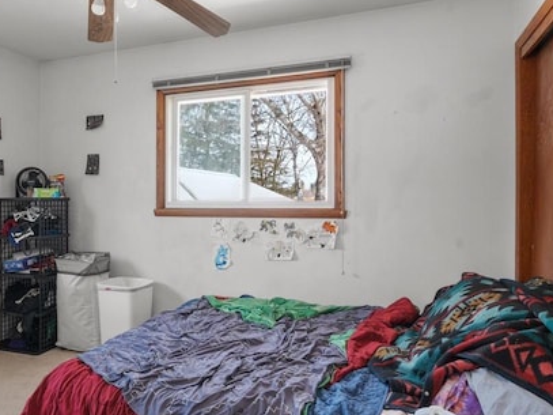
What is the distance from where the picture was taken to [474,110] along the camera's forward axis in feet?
9.19

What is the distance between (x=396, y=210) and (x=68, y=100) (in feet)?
9.49

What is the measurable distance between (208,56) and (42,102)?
168 cm

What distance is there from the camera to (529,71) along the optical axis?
2.56 meters

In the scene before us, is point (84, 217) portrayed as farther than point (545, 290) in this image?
Yes

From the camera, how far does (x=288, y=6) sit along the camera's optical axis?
2876 millimetres

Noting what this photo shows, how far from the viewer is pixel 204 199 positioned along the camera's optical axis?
3519 mm

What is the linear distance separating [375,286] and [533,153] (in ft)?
3.96

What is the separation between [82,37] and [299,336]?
9.03 feet

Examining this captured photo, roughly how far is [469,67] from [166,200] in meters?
2.34

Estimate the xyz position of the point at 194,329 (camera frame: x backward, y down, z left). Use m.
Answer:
(-2.38, 0.65, 0.44)

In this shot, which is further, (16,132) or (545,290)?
(16,132)

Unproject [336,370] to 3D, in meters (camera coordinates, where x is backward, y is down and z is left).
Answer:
(-1.83, 0.65, -0.23)

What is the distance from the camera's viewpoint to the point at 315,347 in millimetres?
2094

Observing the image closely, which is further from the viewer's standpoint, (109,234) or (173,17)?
(109,234)

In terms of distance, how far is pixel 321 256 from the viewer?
3.12m

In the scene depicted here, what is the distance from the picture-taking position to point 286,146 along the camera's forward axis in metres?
3.31

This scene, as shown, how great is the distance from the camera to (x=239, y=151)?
11.2ft

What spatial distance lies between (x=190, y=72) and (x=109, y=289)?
1.77m

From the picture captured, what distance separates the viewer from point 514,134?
8.96 feet

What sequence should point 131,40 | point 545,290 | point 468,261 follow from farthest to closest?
point 131,40 → point 468,261 → point 545,290

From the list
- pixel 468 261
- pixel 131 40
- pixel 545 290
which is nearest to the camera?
pixel 545 290

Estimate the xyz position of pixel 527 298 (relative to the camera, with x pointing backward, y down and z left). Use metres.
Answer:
(-1.74, 0.33, -0.92)
